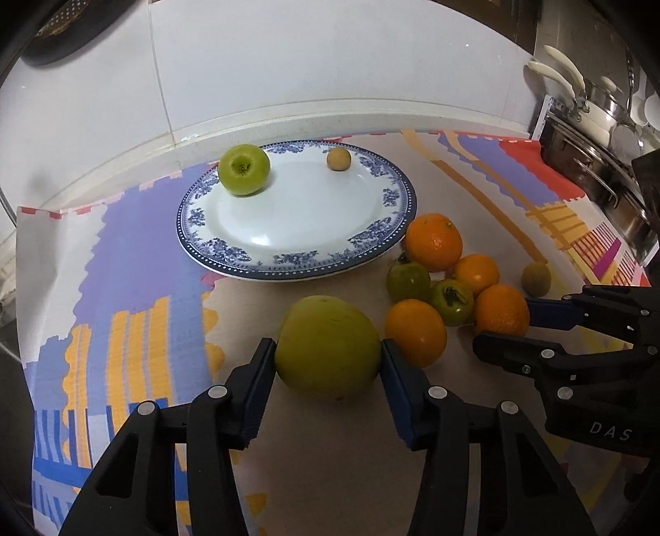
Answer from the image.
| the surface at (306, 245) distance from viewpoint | 0.182 metres |
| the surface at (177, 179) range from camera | 0.249 metres |
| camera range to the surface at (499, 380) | 0.122 metres |
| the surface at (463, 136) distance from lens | 0.344 metres |
